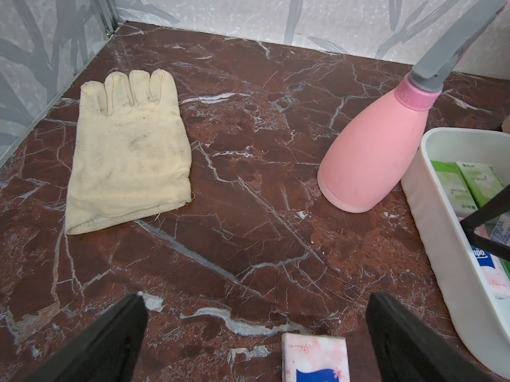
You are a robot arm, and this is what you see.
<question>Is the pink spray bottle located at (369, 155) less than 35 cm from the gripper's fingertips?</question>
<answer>Yes</answer>
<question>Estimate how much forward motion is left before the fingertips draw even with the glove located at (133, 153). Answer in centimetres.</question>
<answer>Estimated 21.6 cm.</answer>
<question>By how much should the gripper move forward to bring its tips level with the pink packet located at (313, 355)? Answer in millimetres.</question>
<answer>42 mm from the fingertips.</answer>
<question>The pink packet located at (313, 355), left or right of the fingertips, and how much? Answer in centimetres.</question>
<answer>For the pink packet located at (313, 355): 4.6 cm right.</answer>
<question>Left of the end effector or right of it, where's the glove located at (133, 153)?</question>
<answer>Left.</answer>
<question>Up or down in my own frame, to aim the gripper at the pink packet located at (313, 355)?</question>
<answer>In the gripper's frame, the vertical direction toward the pink packet located at (313, 355) is down.</answer>
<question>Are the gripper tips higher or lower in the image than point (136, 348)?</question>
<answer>In the image, the gripper tips appear higher than point (136, 348).</answer>
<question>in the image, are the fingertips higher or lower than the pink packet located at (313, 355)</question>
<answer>In the image, the fingertips appear higher than the pink packet located at (313, 355).</answer>
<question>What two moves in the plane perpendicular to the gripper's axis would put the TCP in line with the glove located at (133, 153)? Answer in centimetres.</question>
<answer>In gripper coordinates, pointing the fingers straight at the glove located at (133, 153) calls for a shift of 15.7 cm left and 2.7 cm down.</answer>
